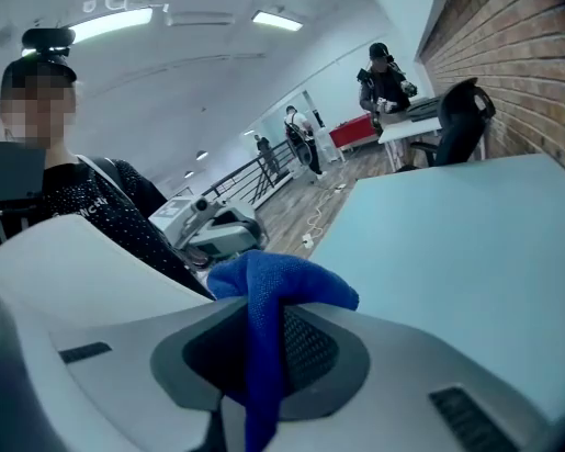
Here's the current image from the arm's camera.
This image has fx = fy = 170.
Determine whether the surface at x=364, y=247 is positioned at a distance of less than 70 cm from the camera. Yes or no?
yes
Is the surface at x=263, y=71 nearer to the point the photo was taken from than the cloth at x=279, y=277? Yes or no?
no
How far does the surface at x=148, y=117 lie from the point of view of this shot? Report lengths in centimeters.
approximately 226.7 cm
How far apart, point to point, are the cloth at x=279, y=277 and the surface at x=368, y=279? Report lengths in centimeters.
approximately 32.9 cm
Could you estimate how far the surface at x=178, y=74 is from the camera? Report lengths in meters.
approximately 2.020 m
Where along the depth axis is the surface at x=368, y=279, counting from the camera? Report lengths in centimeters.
approximately 34.7 cm
